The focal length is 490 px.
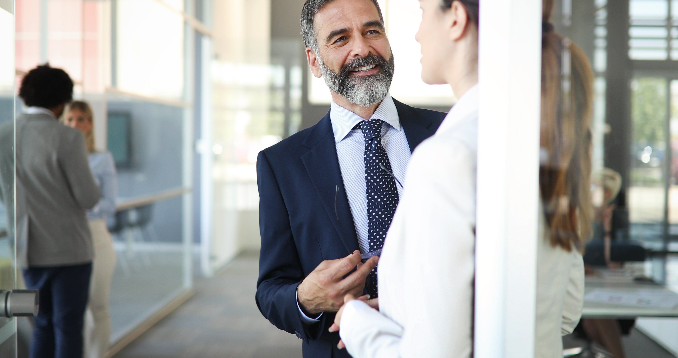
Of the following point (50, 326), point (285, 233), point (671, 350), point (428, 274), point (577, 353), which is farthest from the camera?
point (671, 350)

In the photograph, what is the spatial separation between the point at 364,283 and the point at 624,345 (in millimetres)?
3334

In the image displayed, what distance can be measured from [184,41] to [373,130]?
4242mm

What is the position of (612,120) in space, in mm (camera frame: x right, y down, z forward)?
(2499, -535, 4500)

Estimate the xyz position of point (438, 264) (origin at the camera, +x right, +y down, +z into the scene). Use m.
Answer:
(0.11, 0.10, 0.55)

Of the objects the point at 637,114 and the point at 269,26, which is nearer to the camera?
the point at 637,114

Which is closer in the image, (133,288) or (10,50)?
(10,50)

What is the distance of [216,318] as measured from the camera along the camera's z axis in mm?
4195

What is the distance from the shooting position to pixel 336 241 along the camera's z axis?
106cm

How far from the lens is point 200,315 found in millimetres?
4285

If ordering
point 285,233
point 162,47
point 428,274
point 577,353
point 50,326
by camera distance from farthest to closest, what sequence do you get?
point 162,47 > point 50,326 > point 577,353 > point 285,233 > point 428,274

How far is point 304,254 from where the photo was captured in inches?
43.4

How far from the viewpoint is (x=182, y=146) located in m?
4.92

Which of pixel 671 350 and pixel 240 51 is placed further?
pixel 240 51

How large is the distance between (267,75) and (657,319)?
15.5 feet

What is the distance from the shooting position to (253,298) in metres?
4.62

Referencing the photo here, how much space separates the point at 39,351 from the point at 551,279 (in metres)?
2.63

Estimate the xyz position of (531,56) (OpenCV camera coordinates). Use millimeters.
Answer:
(203, -129, 520)

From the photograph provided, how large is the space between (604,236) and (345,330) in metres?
3.02

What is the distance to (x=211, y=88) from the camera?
18.4ft

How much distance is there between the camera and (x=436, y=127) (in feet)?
4.01

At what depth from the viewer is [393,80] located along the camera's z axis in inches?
60.8

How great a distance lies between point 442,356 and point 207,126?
17.7ft
